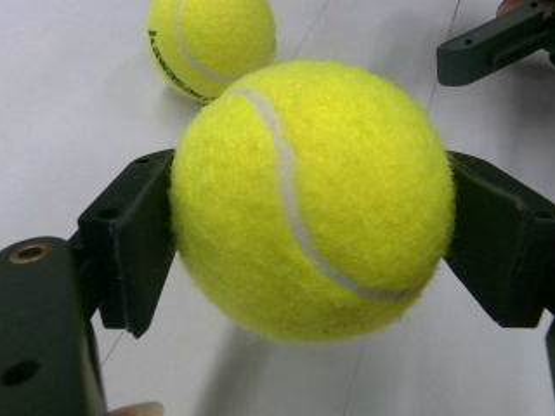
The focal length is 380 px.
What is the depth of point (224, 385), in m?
0.14
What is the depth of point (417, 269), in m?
0.07
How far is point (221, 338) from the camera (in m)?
0.15
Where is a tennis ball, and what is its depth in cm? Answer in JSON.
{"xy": [313, 193], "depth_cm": 5.9}
